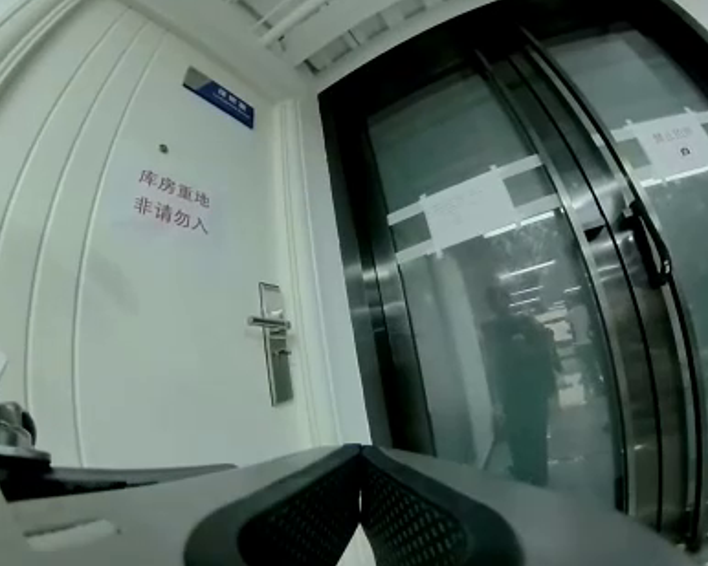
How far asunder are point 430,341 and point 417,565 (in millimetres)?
963

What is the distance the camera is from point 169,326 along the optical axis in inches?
20.06

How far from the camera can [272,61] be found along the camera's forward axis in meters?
1.149

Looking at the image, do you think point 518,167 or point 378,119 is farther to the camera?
point 378,119

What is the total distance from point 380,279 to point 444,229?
12.69 inches

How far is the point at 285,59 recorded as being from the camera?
4.051 feet

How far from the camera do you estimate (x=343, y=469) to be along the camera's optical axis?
0.296 ft

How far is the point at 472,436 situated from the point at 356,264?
0.773m

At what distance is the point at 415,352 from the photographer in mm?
983

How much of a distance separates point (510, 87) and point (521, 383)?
46.99 inches

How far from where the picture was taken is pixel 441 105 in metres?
1.142

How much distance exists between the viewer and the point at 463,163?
103.4 centimetres

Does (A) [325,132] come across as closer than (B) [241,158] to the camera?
No

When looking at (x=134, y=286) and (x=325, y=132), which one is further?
(x=325, y=132)

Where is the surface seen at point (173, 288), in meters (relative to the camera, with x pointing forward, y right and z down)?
(0.541, -0.389, 0.006)

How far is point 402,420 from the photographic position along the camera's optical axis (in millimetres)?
940

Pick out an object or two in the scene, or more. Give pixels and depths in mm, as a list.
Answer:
- small blue plate (219, 99): 802 mm

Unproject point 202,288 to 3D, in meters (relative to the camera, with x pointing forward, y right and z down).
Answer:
(0.603, -0.352, 0.008)
